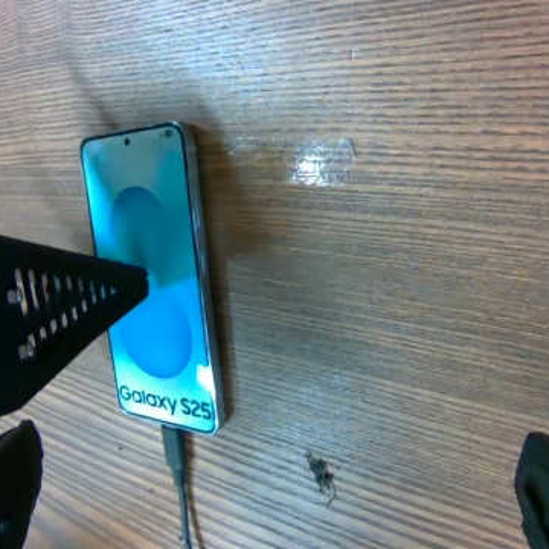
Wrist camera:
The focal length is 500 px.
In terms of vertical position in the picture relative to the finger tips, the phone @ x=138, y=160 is further up.
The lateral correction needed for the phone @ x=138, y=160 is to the left.
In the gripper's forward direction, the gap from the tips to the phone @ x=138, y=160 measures 5.9 in.
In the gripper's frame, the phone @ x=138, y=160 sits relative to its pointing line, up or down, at 1.0 in up.
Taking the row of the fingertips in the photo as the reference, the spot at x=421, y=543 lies below it.
